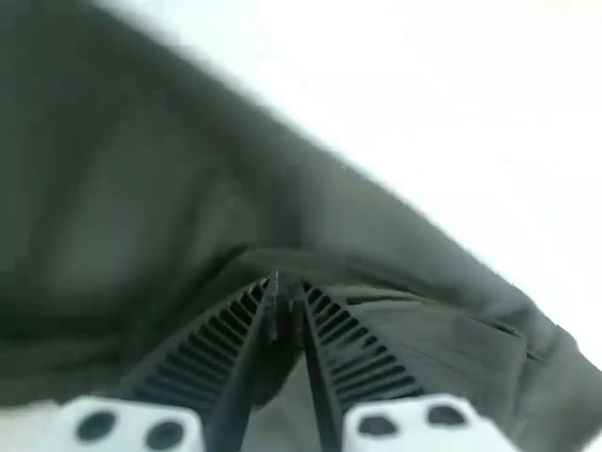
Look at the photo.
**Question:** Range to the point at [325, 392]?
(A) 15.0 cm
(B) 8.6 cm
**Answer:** (B) 8.6 cm

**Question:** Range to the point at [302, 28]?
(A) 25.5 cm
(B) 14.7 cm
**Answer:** (B) 14.7 cm

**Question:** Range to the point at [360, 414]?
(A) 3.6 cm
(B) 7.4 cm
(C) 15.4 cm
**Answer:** (B) 7.4 cm

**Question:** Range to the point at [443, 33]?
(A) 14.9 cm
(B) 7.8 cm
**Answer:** (A) 14.9 cm

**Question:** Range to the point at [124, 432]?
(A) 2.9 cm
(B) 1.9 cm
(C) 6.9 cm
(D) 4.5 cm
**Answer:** (C) 6.9 cm

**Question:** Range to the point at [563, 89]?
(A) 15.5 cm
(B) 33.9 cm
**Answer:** (A) 15.5 cm

